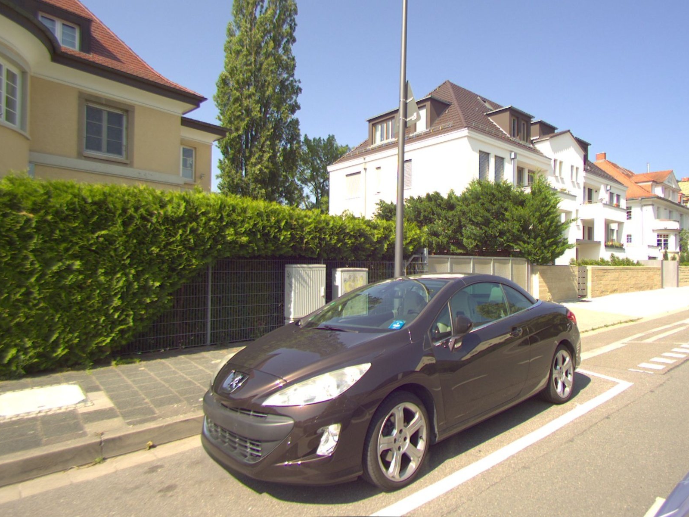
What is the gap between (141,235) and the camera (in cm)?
638

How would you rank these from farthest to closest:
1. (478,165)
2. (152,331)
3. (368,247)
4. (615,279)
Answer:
(478,165)
(615,279)
(368,247)
(152,331)

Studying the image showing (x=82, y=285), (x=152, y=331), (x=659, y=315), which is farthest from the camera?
(x=659, y=315)

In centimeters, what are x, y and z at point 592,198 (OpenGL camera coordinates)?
(1786, 415, -2990)

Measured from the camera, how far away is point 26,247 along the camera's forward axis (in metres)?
5.57

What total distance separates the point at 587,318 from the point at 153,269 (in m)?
10.8

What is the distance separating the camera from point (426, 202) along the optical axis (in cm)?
1724

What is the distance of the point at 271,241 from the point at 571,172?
27935 mm

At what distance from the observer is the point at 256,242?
24.8ft

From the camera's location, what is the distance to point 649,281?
21787mm

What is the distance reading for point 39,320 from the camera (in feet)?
18.4

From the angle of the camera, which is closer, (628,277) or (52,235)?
(52,235)

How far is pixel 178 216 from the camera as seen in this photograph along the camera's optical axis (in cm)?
673

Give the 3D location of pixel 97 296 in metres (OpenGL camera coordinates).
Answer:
(-3.35, -0.49, -5.99)

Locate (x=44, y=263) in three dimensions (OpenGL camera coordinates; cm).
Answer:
(-384, -5, -567)

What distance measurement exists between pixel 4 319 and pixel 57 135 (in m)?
9.84

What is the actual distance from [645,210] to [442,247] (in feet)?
130

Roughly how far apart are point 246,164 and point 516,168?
29.8 meters

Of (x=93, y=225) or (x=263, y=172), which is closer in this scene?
(x=93, y=225)

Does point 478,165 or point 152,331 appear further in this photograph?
point 478,165

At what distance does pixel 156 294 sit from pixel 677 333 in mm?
10358

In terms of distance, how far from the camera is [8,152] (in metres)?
11.0

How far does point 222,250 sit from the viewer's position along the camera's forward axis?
719cm
